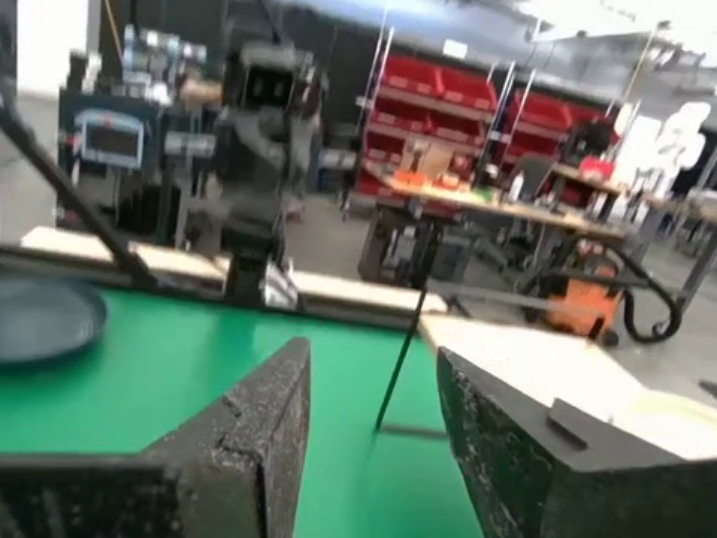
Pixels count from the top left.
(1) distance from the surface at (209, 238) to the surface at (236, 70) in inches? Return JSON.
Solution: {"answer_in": 100.3}
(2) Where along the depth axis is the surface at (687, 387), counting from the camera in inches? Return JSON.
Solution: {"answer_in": 109.1}
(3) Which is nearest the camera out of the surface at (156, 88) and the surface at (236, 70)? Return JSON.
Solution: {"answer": "surface at (236, 70)"}
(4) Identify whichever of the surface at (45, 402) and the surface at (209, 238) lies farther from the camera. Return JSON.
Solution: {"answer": "surface at (209, 238)"}
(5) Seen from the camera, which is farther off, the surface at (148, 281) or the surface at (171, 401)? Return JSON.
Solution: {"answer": "surface at (148, 281)"}
